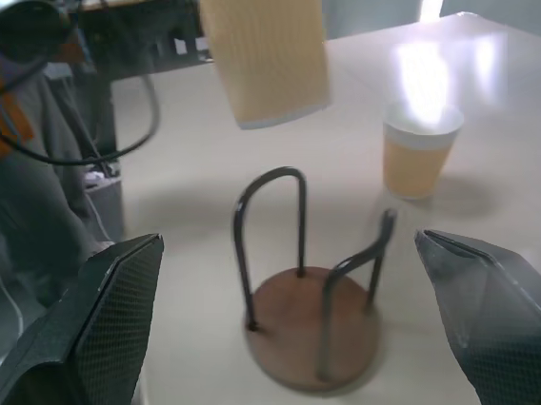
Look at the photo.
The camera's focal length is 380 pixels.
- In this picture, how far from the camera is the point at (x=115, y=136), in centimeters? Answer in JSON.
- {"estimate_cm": 53.9}
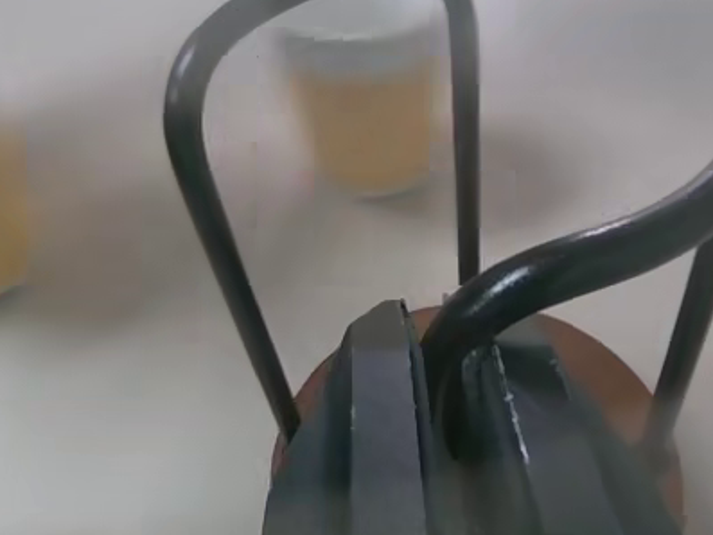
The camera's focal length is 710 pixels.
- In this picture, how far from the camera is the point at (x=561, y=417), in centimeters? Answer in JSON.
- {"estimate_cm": 6.8}
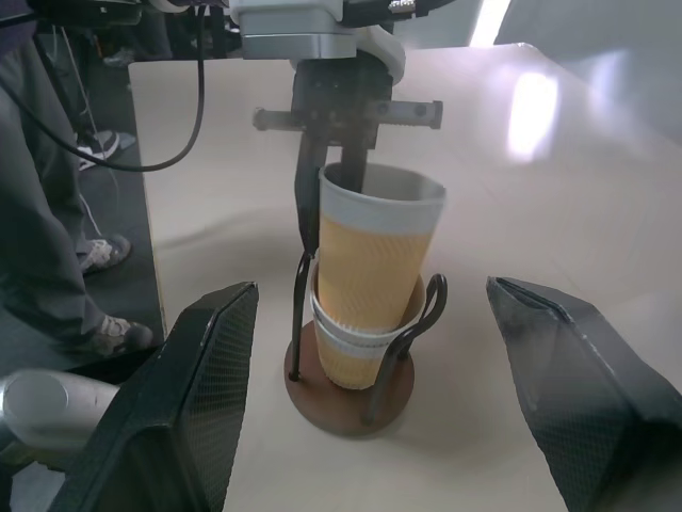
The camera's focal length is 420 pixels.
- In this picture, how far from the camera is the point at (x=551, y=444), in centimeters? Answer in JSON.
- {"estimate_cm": 7.4}
